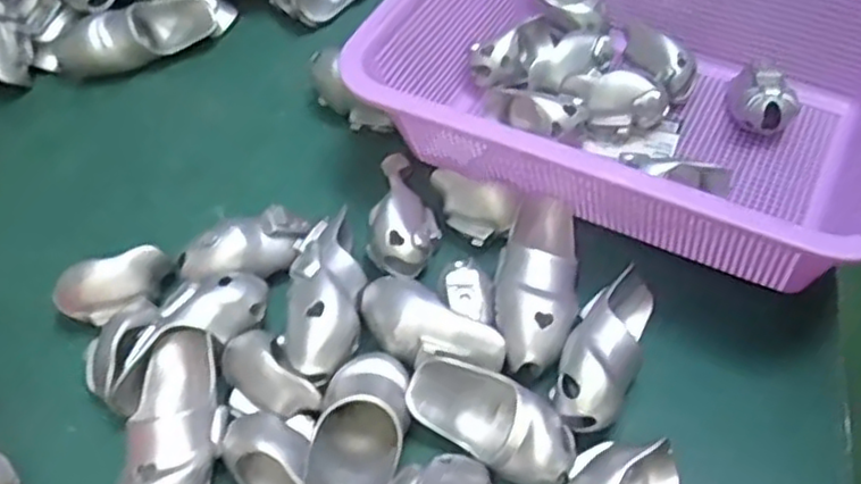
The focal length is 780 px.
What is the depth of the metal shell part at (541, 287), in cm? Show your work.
Opposite edges: (536, 195), (535, 378)
Real span ≈ 9.4 cm
Apparent span = √((536 − 535)² + (378 − 195)²) = 183 px
Distance from the camera = focal length × real span ÷ apparent span = 780 × 9.4 ÷ 183 = 40.1 cm
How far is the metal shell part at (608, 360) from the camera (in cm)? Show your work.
Opposite edges: (639, 274), (569, 428)
Real span ≈ 8.2 cm
Apparent span = √((639 − 569)² + (428 − 274)²) = 169 px
Distance from the camera = focal length × real span ÷ apparent span = 780 × 8.2 ÷ 169 = 37.8 cm
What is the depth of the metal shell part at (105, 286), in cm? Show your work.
Opposite edges: (57, 310), (170, 257)
Real span ≈ 6.6 cm
Apparent span = √((170 − 57)² + (310 − 257)²) = 125 px
Distance from the camera = focal length × real span ÷ apparent span = 780 × 6.6 ÷ 125 = 41.2 cm
